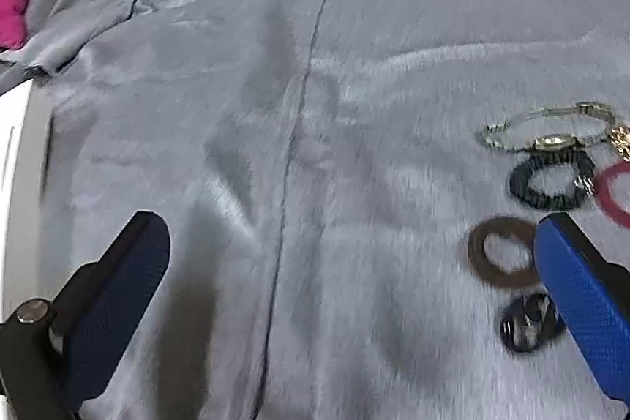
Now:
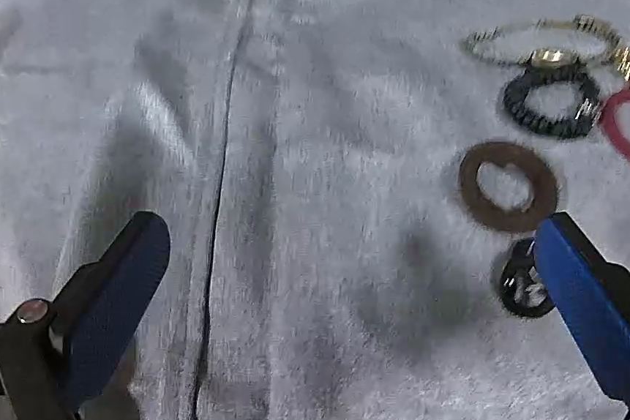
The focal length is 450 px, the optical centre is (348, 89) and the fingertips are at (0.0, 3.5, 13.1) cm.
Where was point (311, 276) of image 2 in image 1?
[350, 327]
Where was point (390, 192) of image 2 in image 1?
[415, 260]
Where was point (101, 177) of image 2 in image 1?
[180, 253]
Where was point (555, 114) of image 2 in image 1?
[554, 190]
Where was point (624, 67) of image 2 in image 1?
[618, 143]
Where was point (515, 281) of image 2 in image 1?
[513, 328]
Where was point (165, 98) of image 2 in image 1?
[232, 189]
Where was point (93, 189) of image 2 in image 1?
[173, 263]
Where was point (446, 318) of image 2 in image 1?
[458, 358]
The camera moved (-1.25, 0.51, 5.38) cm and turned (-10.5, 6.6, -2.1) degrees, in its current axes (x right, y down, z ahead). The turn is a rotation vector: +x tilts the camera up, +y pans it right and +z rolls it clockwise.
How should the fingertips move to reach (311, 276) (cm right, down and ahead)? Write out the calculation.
Match in image 1: (350, 327)
Lens distortion: too large to triangulate
Estimated depth ~ 17.2 cm
Right of the camera ~ -1.5 cm
Down from the camera ~ 7.6 cm
From the fingertips = (right, down, depth) - fingertips = (-1.5, 7.6, 17.2) - (0.0, 3.5, 13.1) = (-1.5, 4.1, 4.1) cm
Is that point where the fingertips would close? no
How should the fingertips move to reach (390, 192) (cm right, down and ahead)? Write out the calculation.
Match in image 1: (415, 260)
Lens distortion: too large to triangulate
Estimated depth ~ 19.6 cm
Right of the camera = (x - centre x) * depth / focal length = (390 - 348) * 19.6 / 450 = 1.8 cm
Down from the camera = (y - centre y) * depth / focal length = (192 - 89) * 19.6 / 450 = 4.5 cm
From the fingertips = (right, down, depth) - fingertips = (1.8, 4.5, 19.6) - (0.0, 3.5, 13.1) = (1.8, 1.0, 6.5) cm
Is that point where the fingertips would close? no
